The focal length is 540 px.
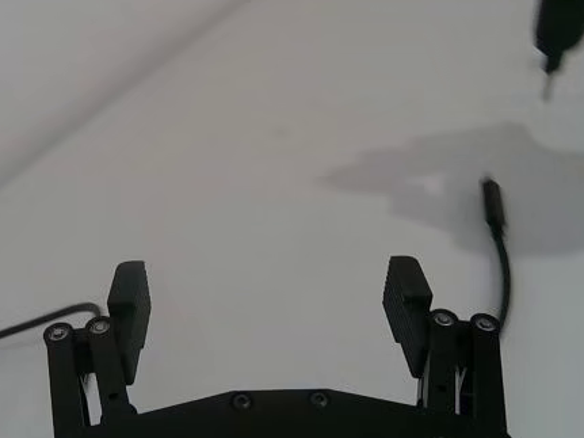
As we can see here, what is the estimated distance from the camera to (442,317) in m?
0.16

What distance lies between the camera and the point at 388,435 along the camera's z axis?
109mm

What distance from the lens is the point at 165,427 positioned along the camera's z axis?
0.11 meters

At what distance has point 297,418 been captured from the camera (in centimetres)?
11.2

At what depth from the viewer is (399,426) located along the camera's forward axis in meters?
0.11

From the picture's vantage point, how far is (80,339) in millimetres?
146

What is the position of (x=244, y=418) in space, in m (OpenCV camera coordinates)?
(-0.010, 0.042, 0.111)

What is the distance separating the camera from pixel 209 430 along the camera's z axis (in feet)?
0.35

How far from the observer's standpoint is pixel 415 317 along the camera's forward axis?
0.16m

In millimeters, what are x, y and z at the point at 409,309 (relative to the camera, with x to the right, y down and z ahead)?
(35, 27, 162)

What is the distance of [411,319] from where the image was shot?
160 mm
